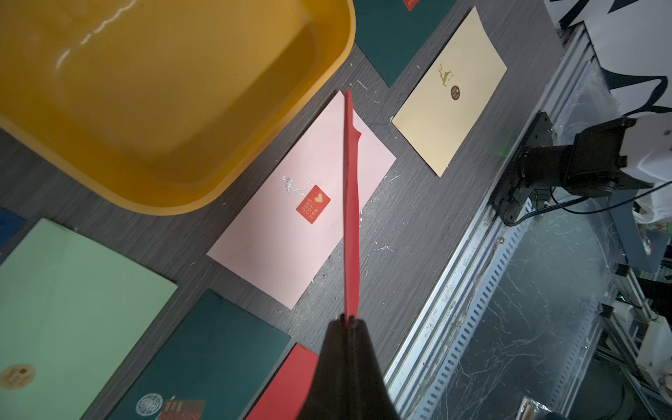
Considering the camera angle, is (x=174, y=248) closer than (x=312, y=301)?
Yes

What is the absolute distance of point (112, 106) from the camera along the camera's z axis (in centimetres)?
19.7

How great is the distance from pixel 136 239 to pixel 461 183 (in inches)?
16.05

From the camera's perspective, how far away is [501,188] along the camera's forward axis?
388 millimetres

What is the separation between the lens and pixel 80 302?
0.650ft

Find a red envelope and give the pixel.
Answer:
(351, 203)

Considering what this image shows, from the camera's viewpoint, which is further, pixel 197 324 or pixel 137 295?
pixel 197 324

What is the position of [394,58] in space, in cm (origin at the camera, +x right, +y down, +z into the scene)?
(6.9, -17.4, 30.2)

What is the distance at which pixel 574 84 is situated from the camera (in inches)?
18.21

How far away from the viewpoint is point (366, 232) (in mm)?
304

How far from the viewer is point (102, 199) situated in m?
0.20

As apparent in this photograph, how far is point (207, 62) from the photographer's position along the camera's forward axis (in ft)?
0.73

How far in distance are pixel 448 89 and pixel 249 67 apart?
0.27 metres

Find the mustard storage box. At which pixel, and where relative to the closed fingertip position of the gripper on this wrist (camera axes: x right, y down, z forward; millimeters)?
[145,91], offset (-171, -141, 110)

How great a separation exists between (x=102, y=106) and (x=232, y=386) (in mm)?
279

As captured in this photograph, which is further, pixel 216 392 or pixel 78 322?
pixel 216 392

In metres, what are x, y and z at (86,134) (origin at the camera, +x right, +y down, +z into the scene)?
(-0.208, -0.052, 0.192)

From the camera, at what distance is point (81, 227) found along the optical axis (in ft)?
0.64

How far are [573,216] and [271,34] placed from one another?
651 millimetres
